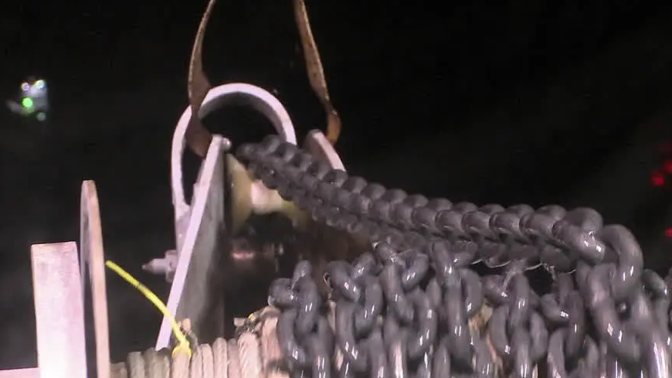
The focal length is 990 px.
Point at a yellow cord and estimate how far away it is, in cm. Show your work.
Position in the image: (158, 304)
Edge pixels: (110, 260), (191, 352)
Apparent size = √((191 − 110)² + (352 − 260)²) = 123 px
True size ≈ 12.0 cm
Distance from the camera = focal length × true size / apparent size = 990 × 12.0 / 123 = 96.6 cm
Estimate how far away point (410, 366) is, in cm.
84.3
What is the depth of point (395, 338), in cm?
84.0
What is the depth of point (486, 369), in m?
0.829
